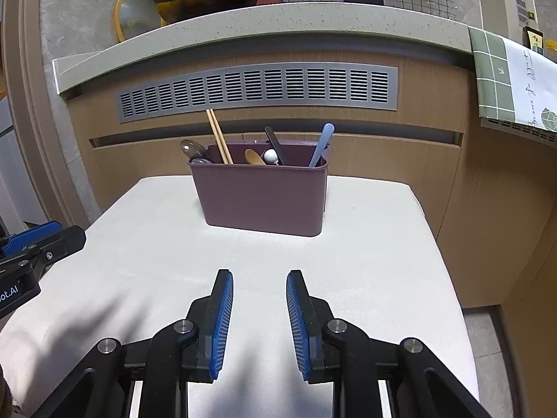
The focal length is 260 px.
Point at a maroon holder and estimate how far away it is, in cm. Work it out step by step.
Location: (240, 194)
Endpoints: (193, 179), (325, 190)
Size in pixels = √((325 − 193)² + (190 − 179)²) = 132 px
Real size ≈ 17.9 cm
Distance from the camera = focal length × real size / size in pixels = 260 × 17.9 / 132 = 35.3 cm
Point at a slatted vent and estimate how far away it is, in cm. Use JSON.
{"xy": [282, 83], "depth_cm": 41.1}
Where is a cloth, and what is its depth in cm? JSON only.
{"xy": [150, 256], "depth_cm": 34.1}
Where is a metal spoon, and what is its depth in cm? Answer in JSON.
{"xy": [189, 147], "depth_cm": 35.2}
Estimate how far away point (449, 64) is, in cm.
30.4
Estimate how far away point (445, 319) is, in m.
0.203
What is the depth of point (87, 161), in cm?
61.4
